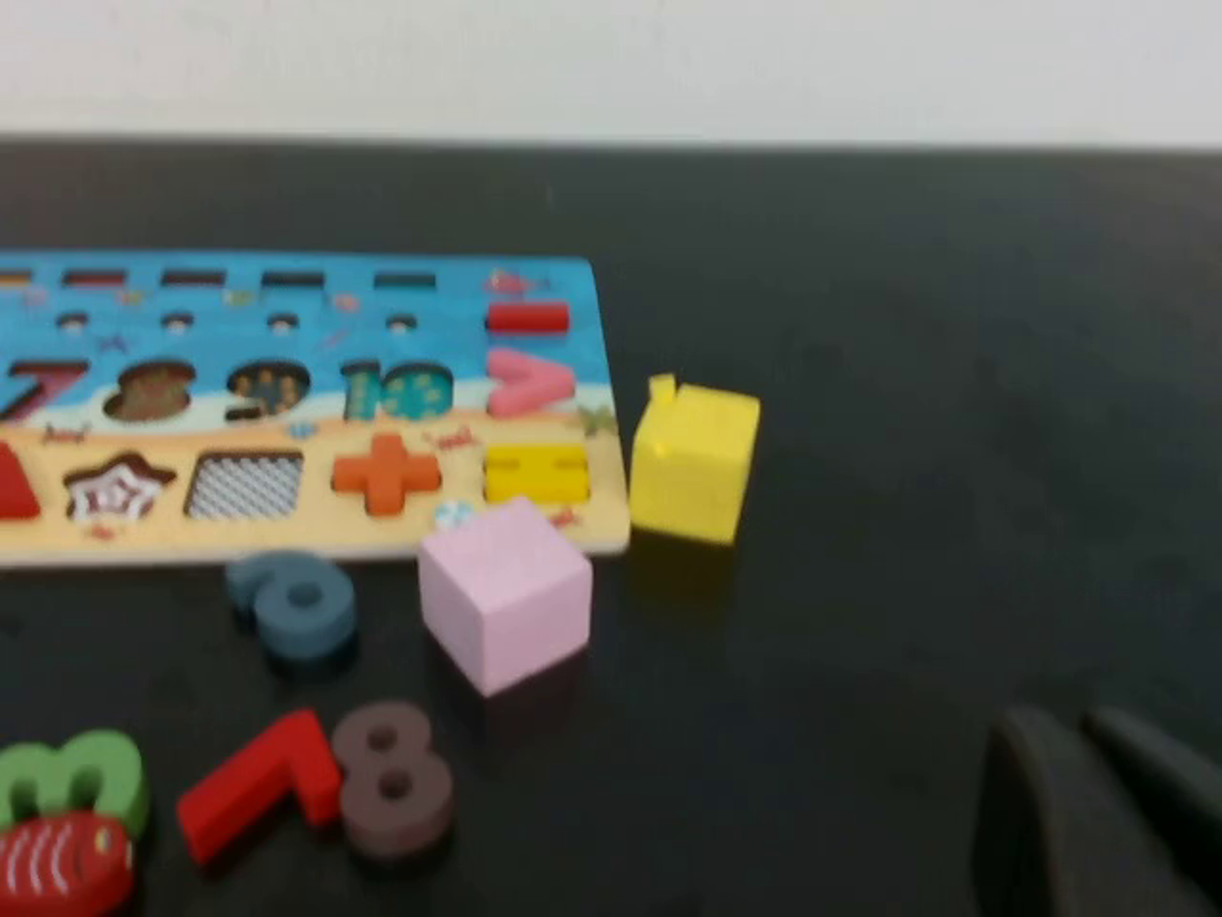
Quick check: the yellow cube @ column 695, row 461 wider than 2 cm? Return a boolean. True
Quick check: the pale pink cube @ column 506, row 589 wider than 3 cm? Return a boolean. True
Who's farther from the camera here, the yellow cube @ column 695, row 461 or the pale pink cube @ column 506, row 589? yellow cube
